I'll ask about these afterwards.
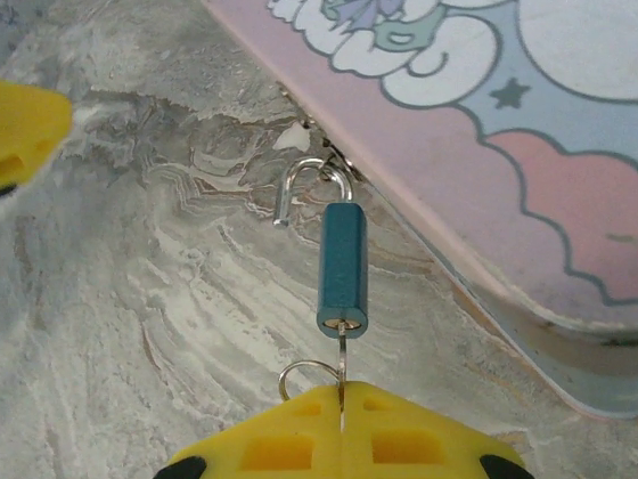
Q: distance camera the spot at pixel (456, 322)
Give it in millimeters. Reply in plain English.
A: The camera is 130 mm from the spot at pixel (456, 322).
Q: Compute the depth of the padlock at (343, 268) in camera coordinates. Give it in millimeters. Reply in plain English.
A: The padlock at (343, 268) sits about 93 mm away.
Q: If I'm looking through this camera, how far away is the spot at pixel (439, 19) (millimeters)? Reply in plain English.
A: 82 mm or so.
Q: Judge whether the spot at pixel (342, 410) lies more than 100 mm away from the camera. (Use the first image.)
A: no
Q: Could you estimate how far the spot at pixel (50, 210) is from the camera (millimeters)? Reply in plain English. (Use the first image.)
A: It's roughly 298 mm from the lens.
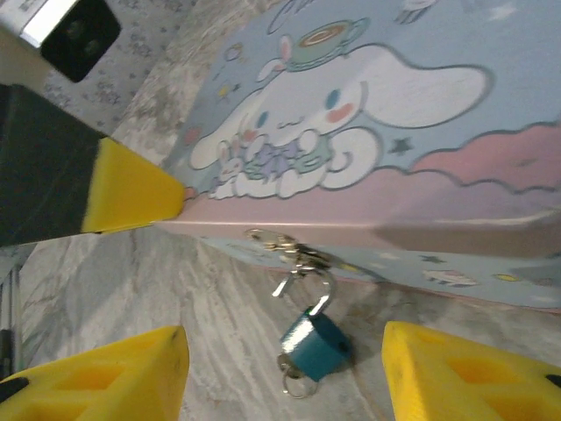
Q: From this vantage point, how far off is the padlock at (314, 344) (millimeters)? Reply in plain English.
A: Close to 139 mm.
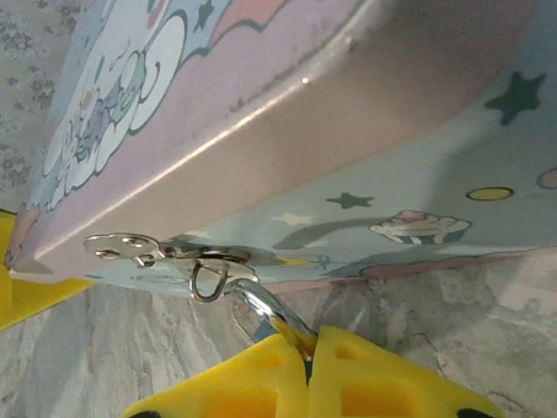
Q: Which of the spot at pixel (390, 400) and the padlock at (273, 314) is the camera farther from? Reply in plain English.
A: Probably the padlock at (273, 314).
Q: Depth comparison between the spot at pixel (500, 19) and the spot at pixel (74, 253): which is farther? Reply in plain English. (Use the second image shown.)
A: The spot at pixel (74, 253) is further away.
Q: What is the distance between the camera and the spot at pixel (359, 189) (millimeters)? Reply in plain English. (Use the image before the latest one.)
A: Looks like 89 mm.
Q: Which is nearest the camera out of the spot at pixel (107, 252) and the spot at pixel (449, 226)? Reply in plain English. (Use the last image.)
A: the spot at pixel (449, 226)
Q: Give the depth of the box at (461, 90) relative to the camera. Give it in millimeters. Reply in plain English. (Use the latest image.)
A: The box at (461, 90) sits about 44 mm away.
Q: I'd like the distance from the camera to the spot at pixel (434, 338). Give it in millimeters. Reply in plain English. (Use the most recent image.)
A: It's roughly 109 mm from the lens.
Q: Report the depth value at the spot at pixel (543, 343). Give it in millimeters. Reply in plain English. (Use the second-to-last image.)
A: 110 mm from the camera.
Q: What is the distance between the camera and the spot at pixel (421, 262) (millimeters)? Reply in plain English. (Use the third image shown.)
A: It's 106 mm away.
